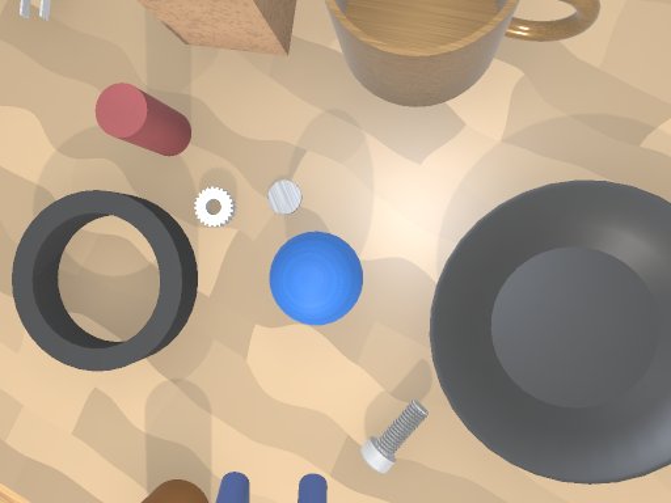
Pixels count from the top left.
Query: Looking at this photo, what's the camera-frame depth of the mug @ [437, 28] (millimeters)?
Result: 316 millimeters
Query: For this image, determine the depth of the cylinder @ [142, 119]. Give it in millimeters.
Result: 281 millimeters
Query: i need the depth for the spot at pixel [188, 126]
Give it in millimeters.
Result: 333 millimeters
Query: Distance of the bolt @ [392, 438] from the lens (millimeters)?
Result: 311 millimeters
